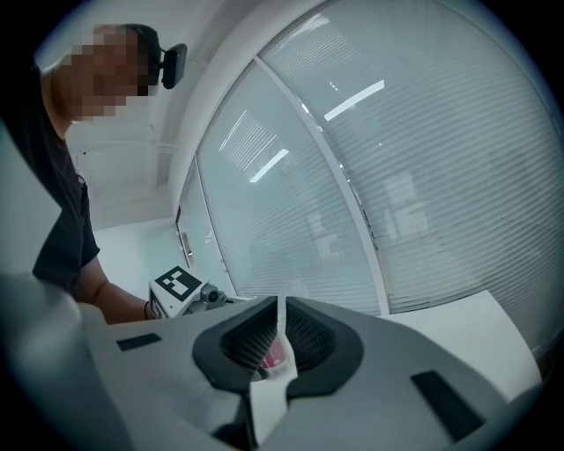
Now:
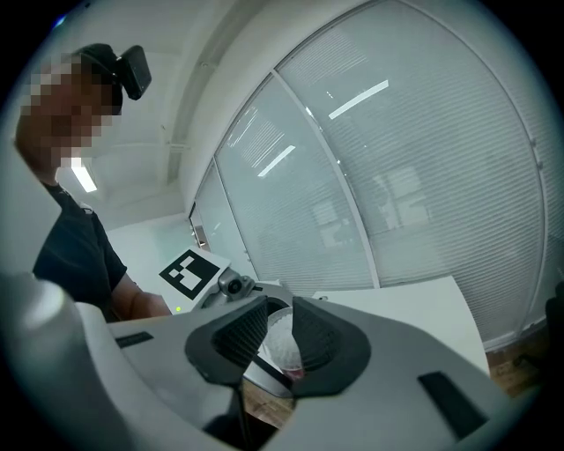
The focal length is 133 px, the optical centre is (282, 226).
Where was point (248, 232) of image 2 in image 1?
[224, 237]
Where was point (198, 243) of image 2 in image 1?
[185, 252]
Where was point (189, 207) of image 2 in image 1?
[175, 211]
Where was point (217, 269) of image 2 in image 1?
moved
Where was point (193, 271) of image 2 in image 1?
moved
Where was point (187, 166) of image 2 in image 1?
[175, 168]
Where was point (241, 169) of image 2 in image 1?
[218, 164]
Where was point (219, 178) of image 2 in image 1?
[199, 177]
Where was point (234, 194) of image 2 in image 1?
[211, 193]
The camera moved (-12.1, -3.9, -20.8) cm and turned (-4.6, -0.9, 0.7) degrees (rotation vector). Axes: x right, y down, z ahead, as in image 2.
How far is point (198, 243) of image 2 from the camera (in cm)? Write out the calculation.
Same point in image 1: (185, 252)
Lens distortion: too large to triangulate
Estimated depth ~ 253.7 cm
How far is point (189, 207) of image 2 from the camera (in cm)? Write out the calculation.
Same point in image 1: (175, 211)
Lens distortion: too large to triangulate
Estimated depth ~ 230.0 cm
